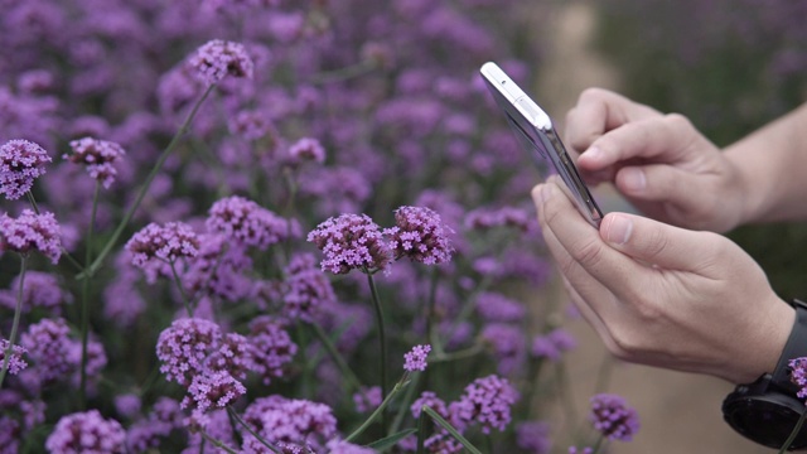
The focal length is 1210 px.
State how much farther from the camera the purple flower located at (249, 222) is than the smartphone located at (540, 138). By about 10 centimeters.
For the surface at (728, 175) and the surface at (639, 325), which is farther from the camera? Farther: the surface at (728, 175)
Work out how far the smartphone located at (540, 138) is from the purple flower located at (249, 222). Roughly 21 centimeters.
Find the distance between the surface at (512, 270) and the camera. Maybe 111 centimeters.
